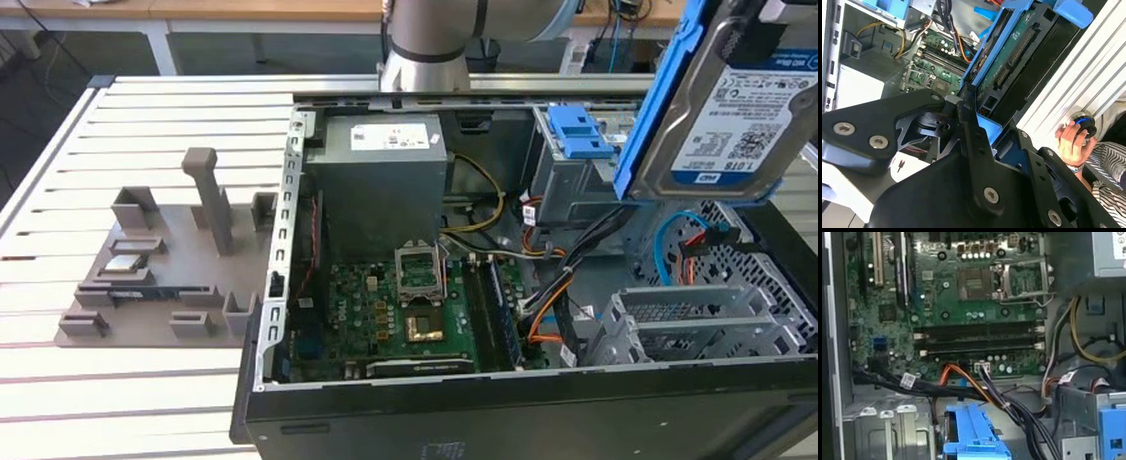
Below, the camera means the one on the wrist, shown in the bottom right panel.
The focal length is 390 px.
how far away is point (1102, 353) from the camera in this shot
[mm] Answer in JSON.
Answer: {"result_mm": 507}
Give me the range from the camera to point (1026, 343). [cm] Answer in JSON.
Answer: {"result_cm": 48.2}
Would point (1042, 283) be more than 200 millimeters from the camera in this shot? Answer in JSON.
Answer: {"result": true}
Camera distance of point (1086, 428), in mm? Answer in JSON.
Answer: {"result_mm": 371}
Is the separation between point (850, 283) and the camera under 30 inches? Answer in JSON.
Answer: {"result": true}
